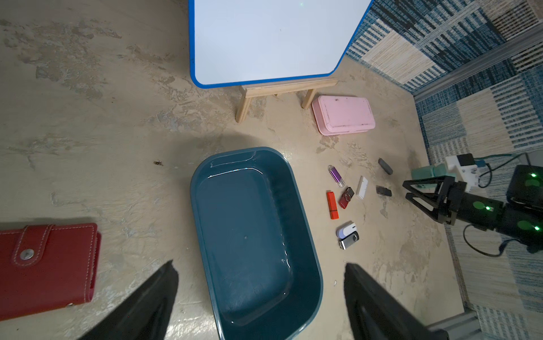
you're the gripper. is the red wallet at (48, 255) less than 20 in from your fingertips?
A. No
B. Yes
B
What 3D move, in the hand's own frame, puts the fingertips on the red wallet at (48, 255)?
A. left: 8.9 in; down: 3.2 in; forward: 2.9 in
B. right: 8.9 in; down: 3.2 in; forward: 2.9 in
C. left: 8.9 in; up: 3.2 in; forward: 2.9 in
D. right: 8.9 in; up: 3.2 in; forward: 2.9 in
A
